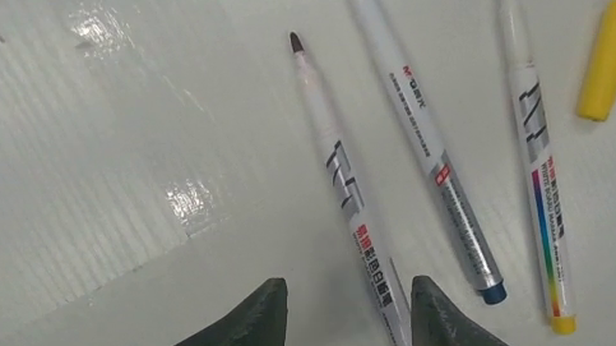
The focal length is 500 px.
Where should a text box go to avoid covering the blue cap at (495, 294), right or left? Answer: Left.
When the gripper slides sideways to push the blue cap at (495, 294), which side of the gripper leads, right or left, from the camera's view? Answer: Right.
